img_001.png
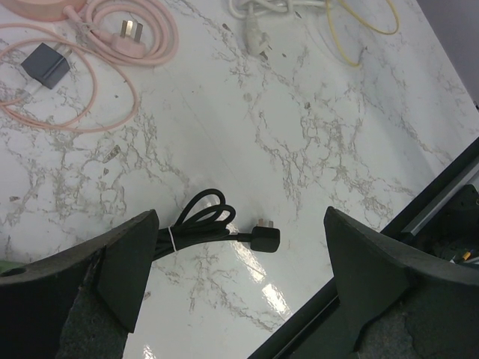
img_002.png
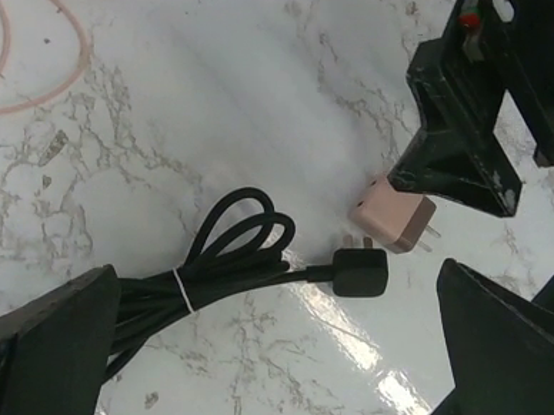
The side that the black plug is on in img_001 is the left.
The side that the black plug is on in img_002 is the right.
